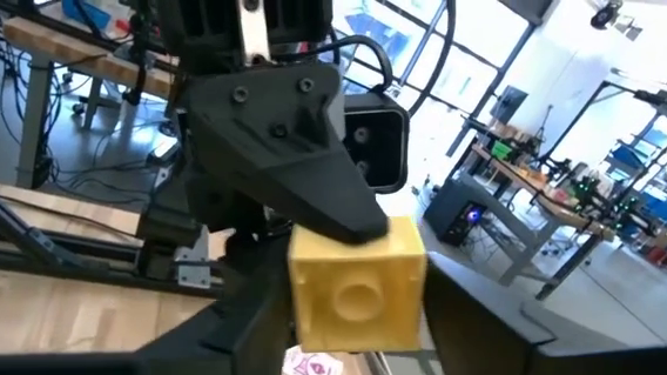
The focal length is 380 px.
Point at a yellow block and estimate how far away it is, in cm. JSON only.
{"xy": [356, 281], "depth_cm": 9.0}
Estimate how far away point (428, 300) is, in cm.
9.7
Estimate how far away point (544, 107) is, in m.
4.62
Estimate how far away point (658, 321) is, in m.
3.77
